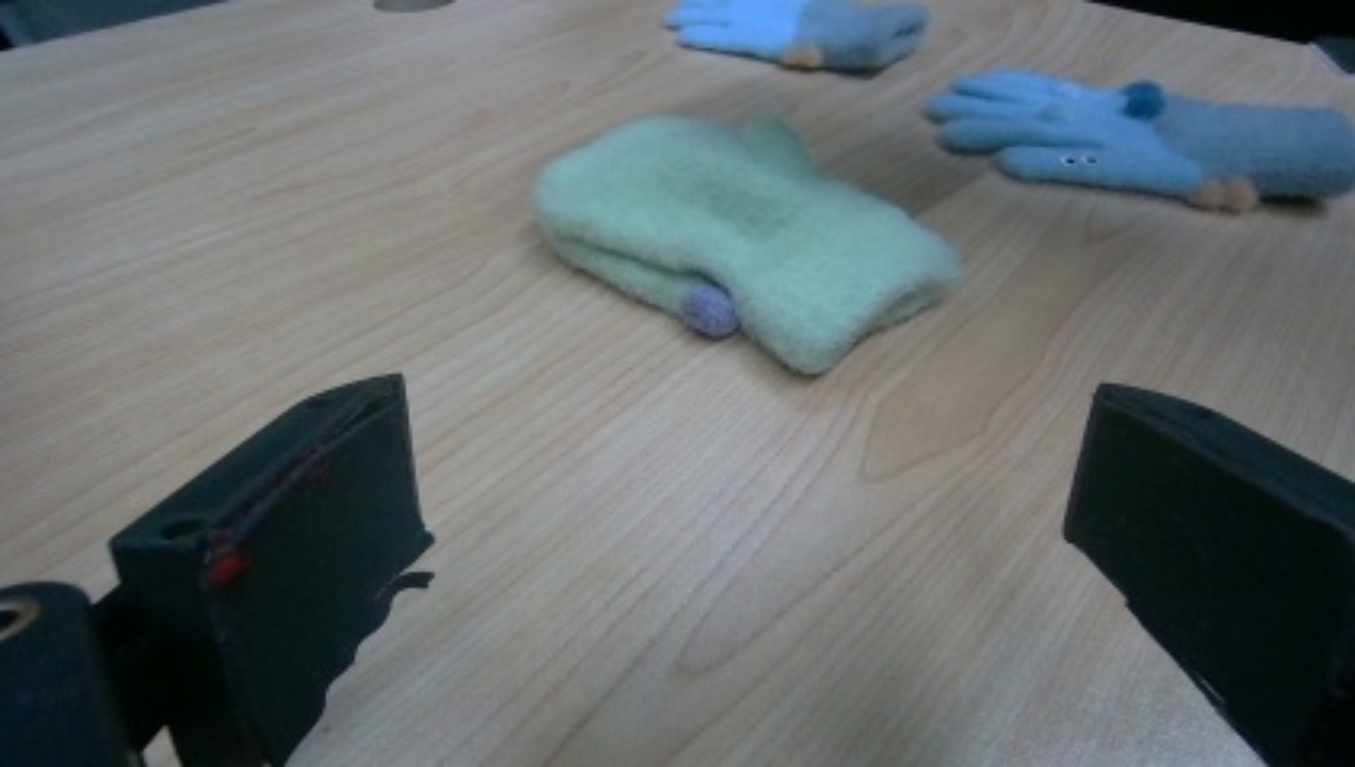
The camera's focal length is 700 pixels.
the depth move for the blue glove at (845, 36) to reach the soft pale-green fleece mitten, relative to the camera, is closer
In image terms, the vertical direction the soft pale-green fleece mitten must move to reach the blue glove is up.
